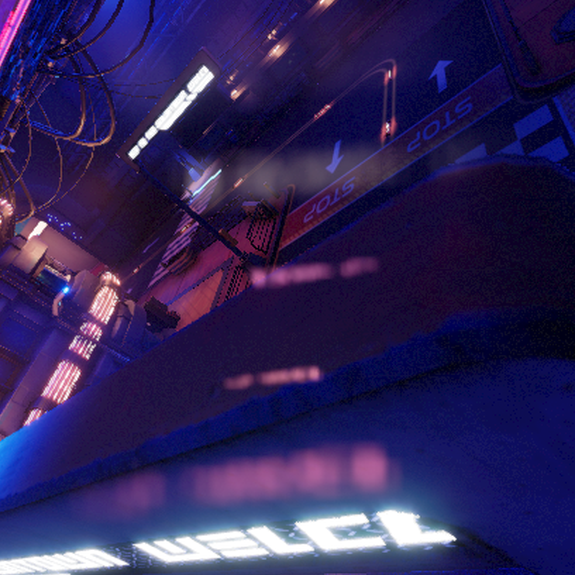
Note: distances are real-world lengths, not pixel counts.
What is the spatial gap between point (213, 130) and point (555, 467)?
45.5 m

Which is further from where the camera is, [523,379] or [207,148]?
[207,148]

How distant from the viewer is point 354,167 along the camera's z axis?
66.4ft

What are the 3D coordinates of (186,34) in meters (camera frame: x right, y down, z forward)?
(-7.77, -19.31, 37.17)

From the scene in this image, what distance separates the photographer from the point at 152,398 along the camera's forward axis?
0.70 meters

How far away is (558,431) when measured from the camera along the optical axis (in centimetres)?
39

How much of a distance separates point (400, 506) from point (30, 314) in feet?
59.6

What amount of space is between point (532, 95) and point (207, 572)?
16.2 m

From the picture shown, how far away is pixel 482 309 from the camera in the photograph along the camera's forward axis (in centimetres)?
35

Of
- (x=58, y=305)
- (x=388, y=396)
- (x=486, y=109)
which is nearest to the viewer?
(x=388, y=396)

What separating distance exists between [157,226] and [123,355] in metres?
30.8

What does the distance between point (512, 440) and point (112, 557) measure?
145cm

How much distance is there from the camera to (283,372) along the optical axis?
0.48 meters

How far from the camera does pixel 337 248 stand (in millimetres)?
569

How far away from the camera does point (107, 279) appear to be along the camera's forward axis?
18408 millimetres

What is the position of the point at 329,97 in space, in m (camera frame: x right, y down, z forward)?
(2.63, -11.71, 29.67)

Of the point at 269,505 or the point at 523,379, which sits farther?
the point at 269,505

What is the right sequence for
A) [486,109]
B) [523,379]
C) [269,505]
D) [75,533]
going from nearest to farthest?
[523,379]
[269,505]
[75,533]
[486,109]

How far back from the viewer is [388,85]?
2337cm

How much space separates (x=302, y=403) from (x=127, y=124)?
49.3 metres

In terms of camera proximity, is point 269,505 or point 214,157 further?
point 214,157

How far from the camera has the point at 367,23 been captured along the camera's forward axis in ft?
109

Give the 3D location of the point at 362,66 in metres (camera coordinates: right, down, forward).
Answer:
(4.52, -12.97, 28.40)
